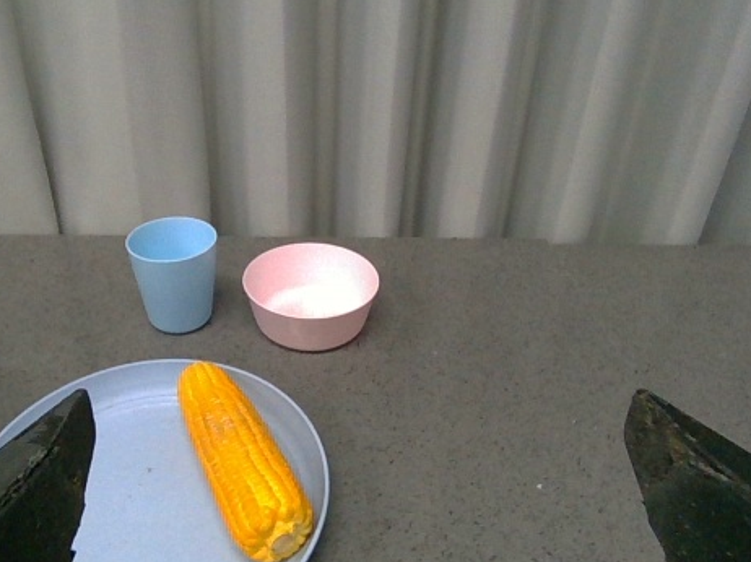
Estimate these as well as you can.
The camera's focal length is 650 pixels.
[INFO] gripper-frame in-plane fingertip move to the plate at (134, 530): 10.8 cm left, 27.3 cm down
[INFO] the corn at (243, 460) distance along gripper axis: 19.8 cm
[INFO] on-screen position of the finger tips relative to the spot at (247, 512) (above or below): above
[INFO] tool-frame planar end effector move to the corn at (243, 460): 4.0 cm left, 22.6 cm down
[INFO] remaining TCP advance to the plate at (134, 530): 18.4 cm
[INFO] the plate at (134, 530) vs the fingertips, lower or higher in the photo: lower
